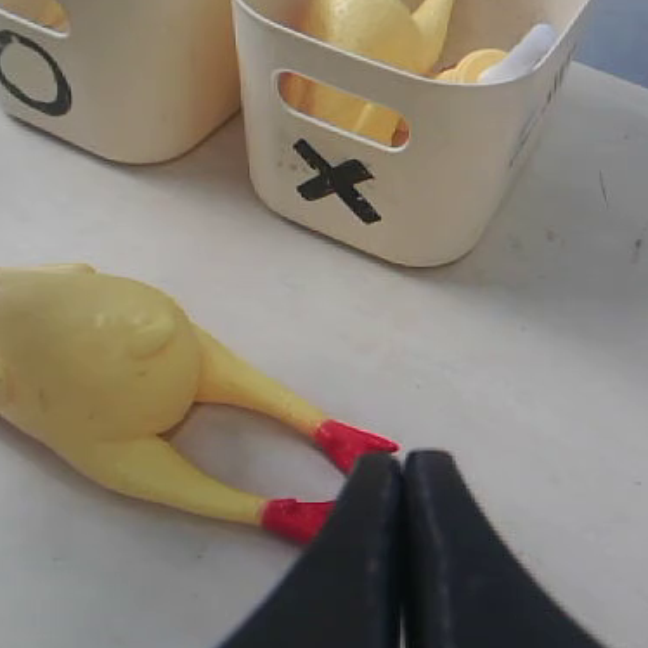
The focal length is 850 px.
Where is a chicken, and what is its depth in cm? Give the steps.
Location: (87, 357)
Opposite edges: (58, 452), (159, 291)
Size in pixels = sqrt((159 - 58)^2 + (452 - 291)^2) = 190 px
Physical size ≈ 8.5 cm
Distance from the camera = focal length * physical size / size in pixels = 850 * 8.5 / 190 = 38.0 cm
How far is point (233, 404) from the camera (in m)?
0.44
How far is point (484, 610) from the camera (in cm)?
7.7
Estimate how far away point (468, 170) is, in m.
0.46
